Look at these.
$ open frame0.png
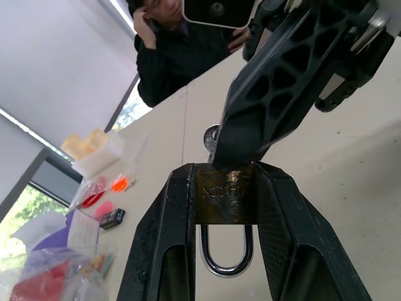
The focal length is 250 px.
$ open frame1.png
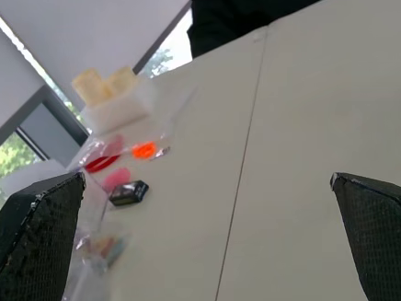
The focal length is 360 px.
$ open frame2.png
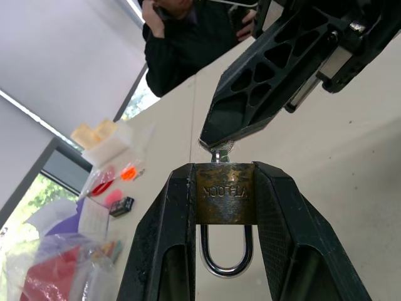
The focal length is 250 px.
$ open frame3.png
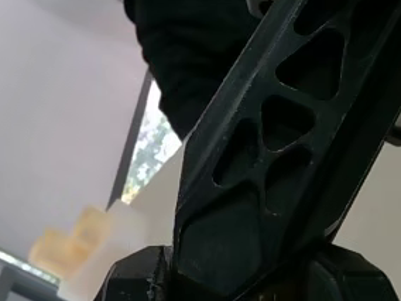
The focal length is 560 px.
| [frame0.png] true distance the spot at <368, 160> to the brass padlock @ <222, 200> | 22.3 cm |
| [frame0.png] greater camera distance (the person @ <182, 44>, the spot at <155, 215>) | The person @ <182, 44> |
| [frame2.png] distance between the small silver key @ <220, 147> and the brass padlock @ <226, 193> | 2.2 cm |
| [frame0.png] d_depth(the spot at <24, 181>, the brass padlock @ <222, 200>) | 72.9 cm |
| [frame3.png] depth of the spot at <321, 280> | 7.9 cm |
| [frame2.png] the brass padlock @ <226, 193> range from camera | 9.5 cm |
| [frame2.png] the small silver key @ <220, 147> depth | 10.8 cm |
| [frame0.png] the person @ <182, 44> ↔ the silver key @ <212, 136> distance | 95.8 cm |
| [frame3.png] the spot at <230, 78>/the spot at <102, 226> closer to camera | The spot at <230, 78> |
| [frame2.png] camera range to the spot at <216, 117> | 10.5 cm |
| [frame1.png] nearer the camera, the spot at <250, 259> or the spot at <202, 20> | The spot at <250, 259> |
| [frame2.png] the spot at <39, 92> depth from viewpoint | 94.5 cm |
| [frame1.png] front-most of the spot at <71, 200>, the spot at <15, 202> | The spot at <15, 202> |
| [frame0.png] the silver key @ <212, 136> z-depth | 10.0 cm |
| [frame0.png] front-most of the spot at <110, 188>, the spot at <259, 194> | The spot at <259, 194> |
